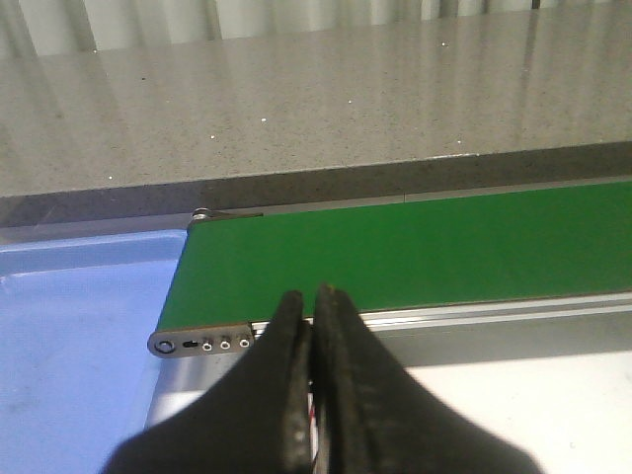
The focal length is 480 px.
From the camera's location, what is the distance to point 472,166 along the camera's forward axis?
525 mm

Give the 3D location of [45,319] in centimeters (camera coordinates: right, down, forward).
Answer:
(-27.7, 10.7, 49.9)

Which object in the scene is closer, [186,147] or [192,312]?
[192,312]

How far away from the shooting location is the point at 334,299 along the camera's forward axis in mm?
111

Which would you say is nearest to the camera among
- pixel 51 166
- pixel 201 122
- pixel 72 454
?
pixel 72 454

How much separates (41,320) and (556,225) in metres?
0.509

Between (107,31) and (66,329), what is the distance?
816mm

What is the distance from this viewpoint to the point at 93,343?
1.527ft

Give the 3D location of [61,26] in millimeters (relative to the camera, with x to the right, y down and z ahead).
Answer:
(-562, -416, 1075)

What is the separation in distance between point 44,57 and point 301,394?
1238 mm

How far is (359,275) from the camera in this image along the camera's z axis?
0.409 m

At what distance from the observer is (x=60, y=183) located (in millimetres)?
549

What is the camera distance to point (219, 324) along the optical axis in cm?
37.6

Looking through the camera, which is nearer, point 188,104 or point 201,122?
point 201,122

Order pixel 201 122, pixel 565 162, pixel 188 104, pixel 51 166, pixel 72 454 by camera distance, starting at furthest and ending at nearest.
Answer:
pixel 188 104 > pixel 201 122 > pixel 51 166 > pixel 565 162 > pixel 72 454

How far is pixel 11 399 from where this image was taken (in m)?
0.419

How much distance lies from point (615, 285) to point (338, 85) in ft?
1.624

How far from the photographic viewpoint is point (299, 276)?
1.367ft

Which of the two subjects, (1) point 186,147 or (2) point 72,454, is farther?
(1) point 186,147

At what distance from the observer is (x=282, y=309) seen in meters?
0.110

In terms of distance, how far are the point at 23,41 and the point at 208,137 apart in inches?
30.05

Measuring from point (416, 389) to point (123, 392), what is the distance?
40.1 centimetres

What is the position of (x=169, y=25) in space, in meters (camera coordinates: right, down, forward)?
(-0.326, -0.420, 1.078)
